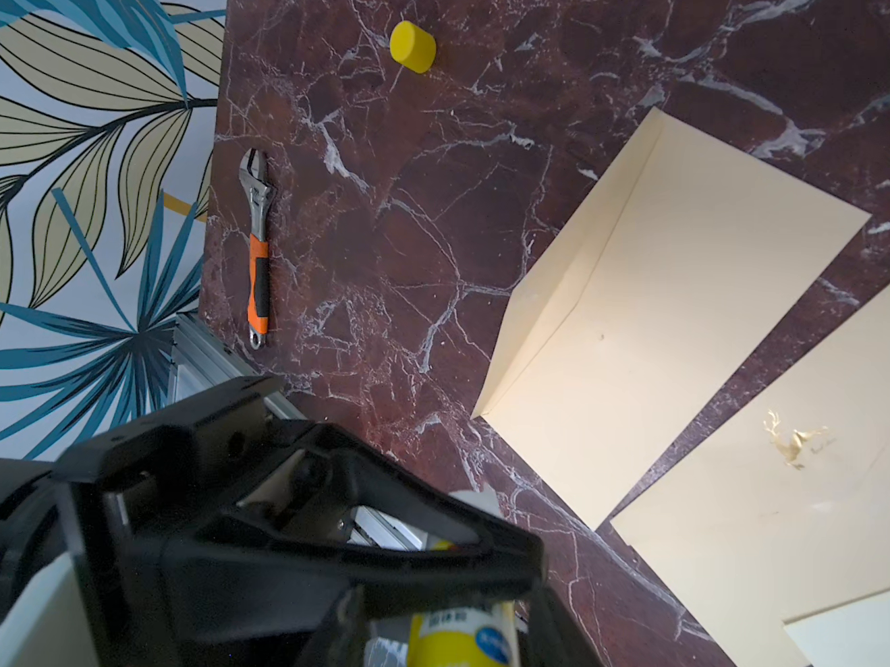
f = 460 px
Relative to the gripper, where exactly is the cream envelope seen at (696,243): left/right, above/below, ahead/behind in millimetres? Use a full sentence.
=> The hand-frame displacement from the fingertips to the cream envelope seen at (696,243) is 137mm to the right, 25mm up and 189mm forward.
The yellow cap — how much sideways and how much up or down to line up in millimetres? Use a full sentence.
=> For the TCP to aim directly at the yellow cap, the required in-plane correction is 26mm to the left and 124mm up.
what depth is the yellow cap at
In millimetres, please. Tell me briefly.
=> From the lens, the yellow cap is about 325mm away.
